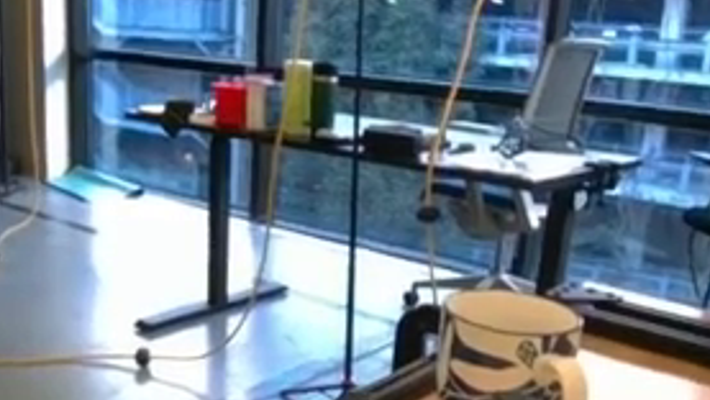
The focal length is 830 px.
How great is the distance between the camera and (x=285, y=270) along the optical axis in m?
3.65

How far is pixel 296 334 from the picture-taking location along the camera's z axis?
3013mm

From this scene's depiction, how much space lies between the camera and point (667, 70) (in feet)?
10.93

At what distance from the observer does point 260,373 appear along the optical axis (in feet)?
8.73

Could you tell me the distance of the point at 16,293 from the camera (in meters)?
3.21

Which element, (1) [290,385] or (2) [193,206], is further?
(2) [193,206]

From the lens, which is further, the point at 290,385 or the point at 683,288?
the point at 683,288

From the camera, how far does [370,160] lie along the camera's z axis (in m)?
2.29

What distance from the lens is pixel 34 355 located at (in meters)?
2.66

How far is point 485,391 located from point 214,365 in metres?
2.33

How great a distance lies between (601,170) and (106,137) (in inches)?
131.36

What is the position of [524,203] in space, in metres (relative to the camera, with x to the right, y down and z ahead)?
(0.484, 0.016, 2.403)

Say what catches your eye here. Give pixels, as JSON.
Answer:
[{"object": "patterned paper cup", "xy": [508, 380]}]

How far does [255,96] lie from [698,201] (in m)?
1.85

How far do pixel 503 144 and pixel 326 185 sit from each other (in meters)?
1.43

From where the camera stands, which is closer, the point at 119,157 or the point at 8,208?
the point at 8,208

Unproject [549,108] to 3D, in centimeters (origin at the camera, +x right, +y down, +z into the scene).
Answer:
(68.0, -31.2, 296.3)

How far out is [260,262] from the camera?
3.53 meters
